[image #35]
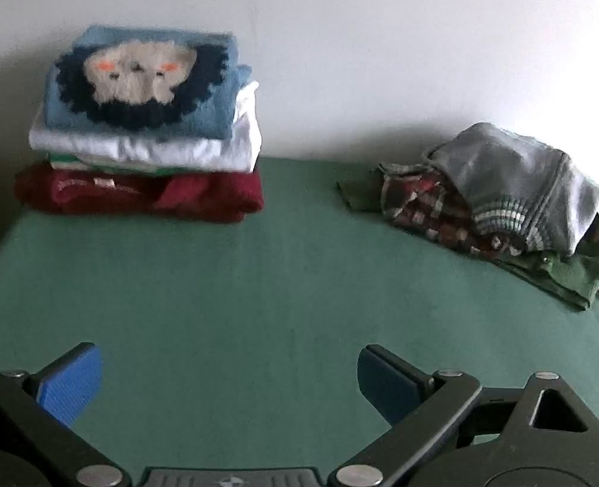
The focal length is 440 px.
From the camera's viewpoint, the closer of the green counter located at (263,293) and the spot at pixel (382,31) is the green counter located at (263,293).
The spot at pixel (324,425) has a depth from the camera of 30.9cm.
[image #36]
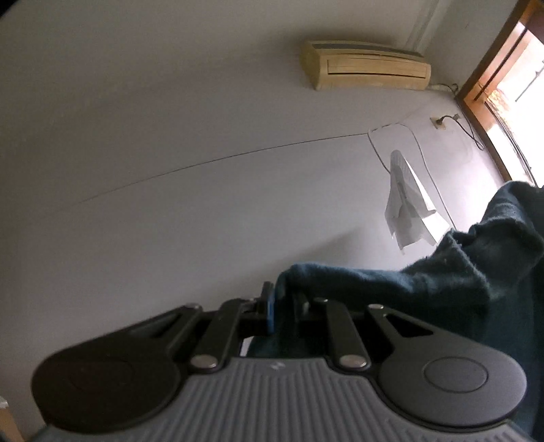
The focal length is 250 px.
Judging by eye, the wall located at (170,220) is 76.4cm from the camera.
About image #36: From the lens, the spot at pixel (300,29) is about 90.4cm away.
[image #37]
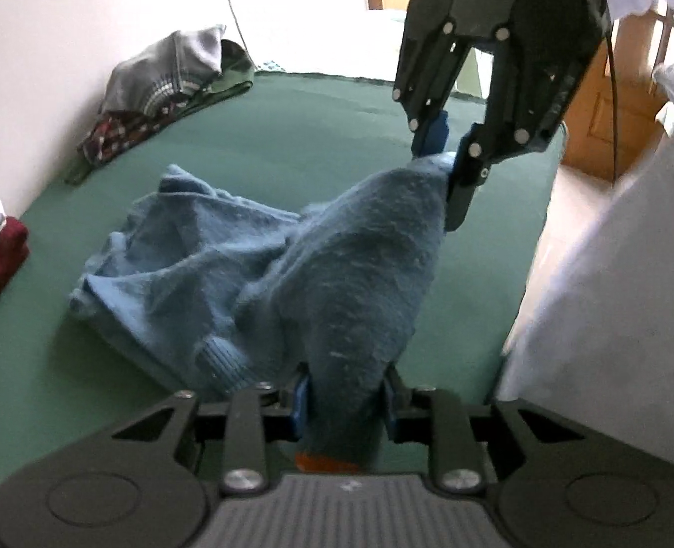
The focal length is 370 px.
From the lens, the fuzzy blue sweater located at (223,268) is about 28.4cm away.
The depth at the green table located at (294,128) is 44.7cm.
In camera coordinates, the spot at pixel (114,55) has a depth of 55.4cm.
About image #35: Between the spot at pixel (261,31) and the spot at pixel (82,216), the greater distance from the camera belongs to the spot at pixel (261,31).
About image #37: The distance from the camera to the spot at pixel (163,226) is 35.4cm.
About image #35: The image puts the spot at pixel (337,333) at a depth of 38.4cm.
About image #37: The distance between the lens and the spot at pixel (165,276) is 29.0cm.
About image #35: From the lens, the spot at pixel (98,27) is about 43.6cm away.
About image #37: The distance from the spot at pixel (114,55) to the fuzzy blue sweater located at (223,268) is 62.8cm.
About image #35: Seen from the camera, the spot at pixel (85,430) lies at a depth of 26.4cm.
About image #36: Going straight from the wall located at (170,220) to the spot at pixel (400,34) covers 150.8cm.
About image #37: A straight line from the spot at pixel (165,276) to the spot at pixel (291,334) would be 17.9cm long.
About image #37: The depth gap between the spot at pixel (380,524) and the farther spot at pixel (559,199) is 119.9cm.
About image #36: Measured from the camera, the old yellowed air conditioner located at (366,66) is 95.0cm away.
